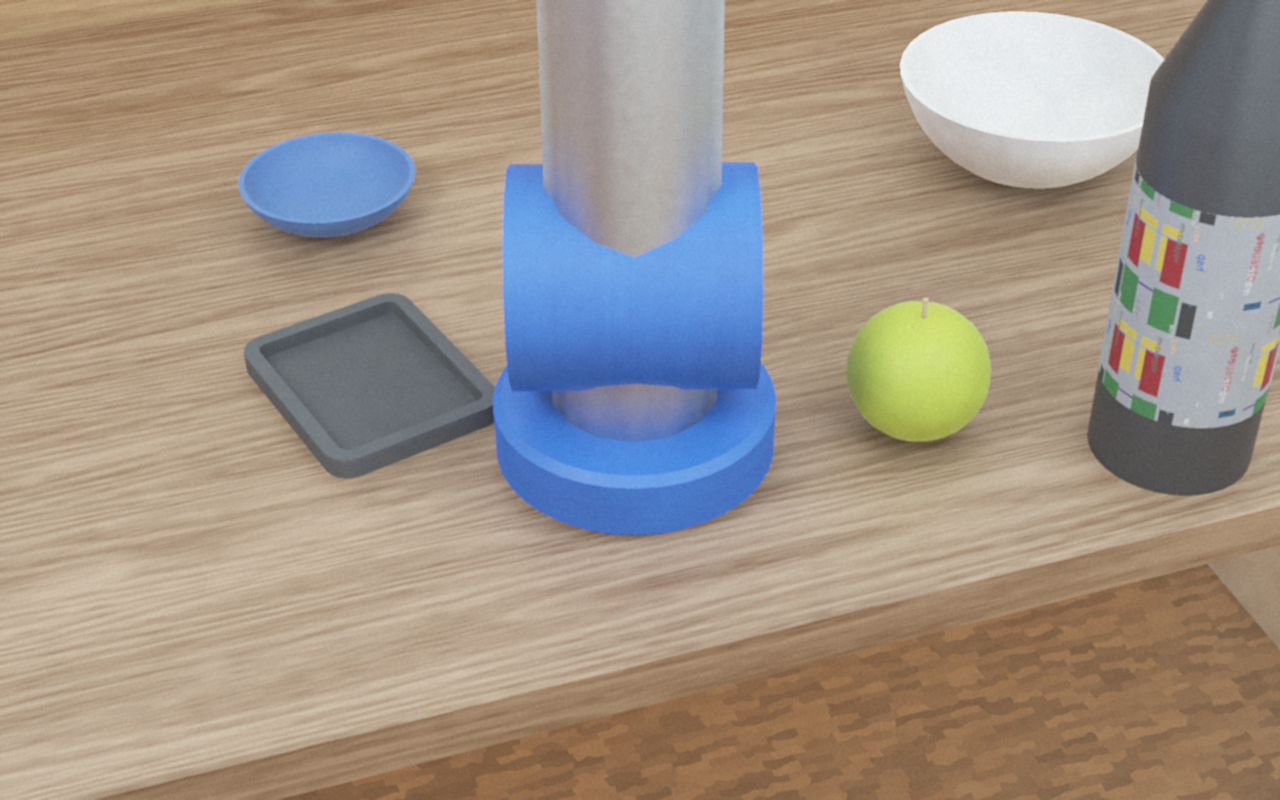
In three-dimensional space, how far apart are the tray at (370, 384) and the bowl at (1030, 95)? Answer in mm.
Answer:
458
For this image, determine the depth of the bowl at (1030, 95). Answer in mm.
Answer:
1132
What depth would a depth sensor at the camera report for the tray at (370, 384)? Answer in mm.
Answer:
926
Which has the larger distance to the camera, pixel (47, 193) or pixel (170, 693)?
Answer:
pixel (47, 193)
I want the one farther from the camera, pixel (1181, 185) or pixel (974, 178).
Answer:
pixel (974, 178)
